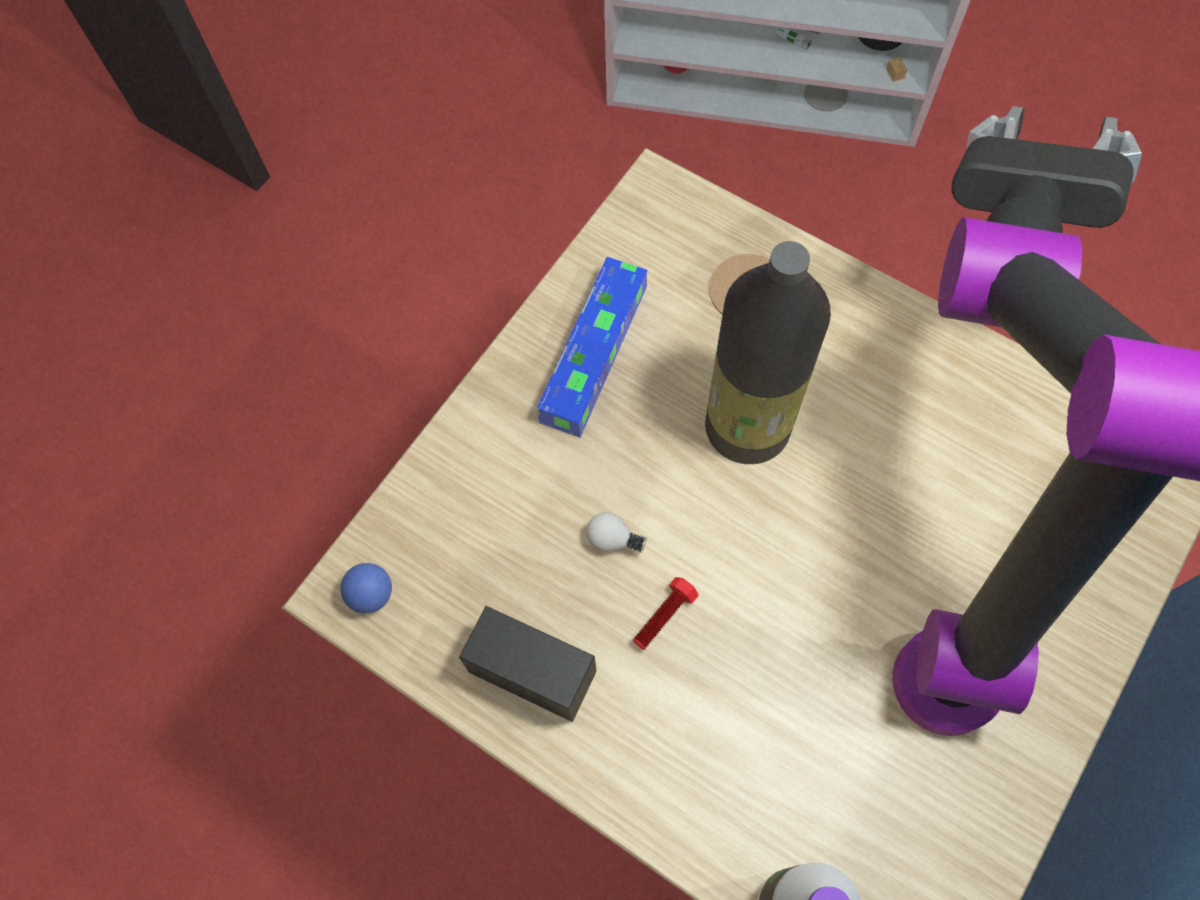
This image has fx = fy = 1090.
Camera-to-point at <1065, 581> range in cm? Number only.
74.5
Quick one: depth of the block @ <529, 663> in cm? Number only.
95.6
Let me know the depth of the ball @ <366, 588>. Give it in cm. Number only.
101.0
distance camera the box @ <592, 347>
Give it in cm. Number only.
111.1
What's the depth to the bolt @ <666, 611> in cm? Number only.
102.4
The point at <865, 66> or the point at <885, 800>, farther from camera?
point at <865, 66>
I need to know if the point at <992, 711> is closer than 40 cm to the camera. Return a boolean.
False
